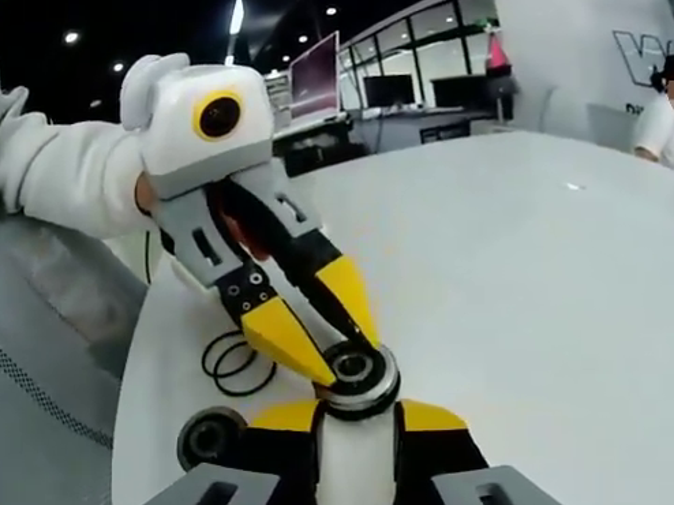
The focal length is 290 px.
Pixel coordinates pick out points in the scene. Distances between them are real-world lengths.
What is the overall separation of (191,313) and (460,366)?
0.219 meters

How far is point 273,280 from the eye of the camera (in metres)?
0.252

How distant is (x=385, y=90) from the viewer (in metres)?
2.338

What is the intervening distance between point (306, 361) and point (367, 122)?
258.4 cm

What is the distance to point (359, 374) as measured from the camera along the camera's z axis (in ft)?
0.402

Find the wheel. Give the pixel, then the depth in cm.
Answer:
(359, 378), 12.1 cm

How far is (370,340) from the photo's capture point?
13.1cm

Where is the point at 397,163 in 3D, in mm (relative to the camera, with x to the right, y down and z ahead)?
(124, -187, 571)

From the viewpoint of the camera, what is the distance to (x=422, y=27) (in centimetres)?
290.4

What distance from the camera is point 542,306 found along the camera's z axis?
0.151m

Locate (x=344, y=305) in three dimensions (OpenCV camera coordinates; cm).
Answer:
(0.3, 2.5, 13.3)

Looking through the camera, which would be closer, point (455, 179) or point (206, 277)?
point (206, 277)

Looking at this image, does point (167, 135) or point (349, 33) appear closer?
point (167, 135)

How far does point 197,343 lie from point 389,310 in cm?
14.6

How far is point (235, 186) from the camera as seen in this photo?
0.510 feet

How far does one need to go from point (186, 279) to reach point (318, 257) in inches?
2.62

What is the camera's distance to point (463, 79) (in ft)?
8.232
